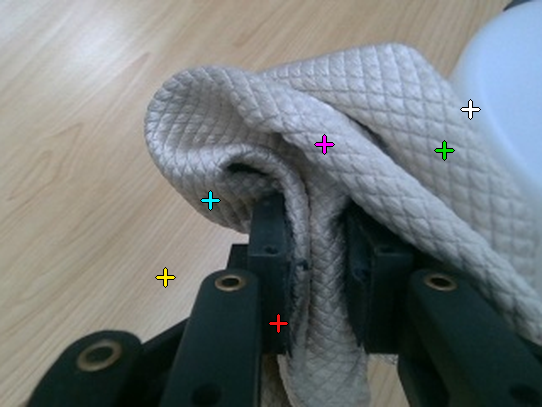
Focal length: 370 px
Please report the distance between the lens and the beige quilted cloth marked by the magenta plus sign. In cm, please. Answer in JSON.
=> {"answer_cm": 7.6}
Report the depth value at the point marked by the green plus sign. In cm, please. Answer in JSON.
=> {"answer_cm": 7.5}
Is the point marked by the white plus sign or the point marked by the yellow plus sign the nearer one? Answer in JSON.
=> {"answer": "point marked by the white plus sign"}
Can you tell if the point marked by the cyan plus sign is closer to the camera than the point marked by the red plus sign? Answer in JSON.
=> {"answer": false}
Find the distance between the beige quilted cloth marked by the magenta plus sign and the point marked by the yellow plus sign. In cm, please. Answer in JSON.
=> {"answer_cm": 13.9}
